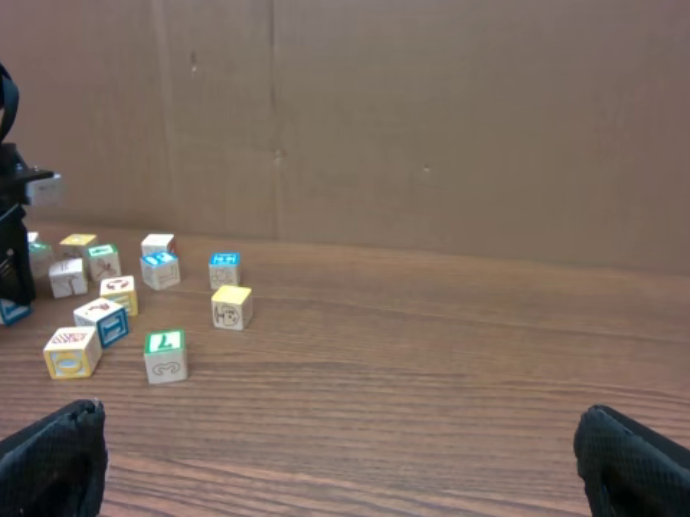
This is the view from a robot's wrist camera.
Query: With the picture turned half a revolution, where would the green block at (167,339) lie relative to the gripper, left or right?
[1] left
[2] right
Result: 2
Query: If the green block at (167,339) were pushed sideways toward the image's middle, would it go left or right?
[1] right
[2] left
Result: 1
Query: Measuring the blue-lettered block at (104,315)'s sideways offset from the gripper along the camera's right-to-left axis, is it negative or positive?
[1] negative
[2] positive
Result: 2
